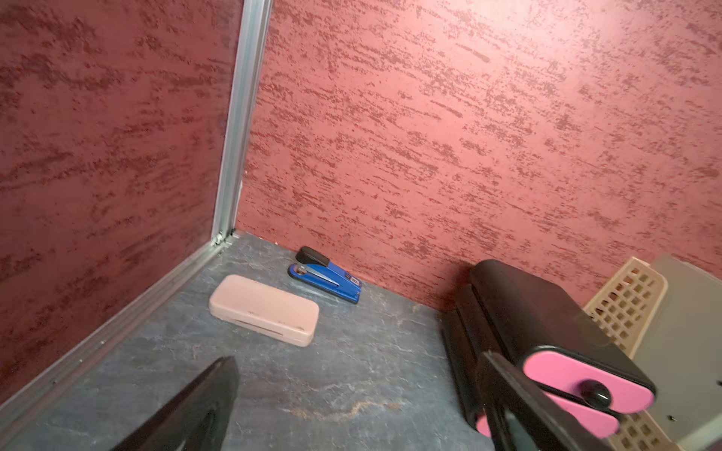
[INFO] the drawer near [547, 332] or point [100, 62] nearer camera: Point [100, 62].
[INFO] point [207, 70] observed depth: 38.5cm.
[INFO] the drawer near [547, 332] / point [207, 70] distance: 59.8cm.
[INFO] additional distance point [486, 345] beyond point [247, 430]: 11.6cm.
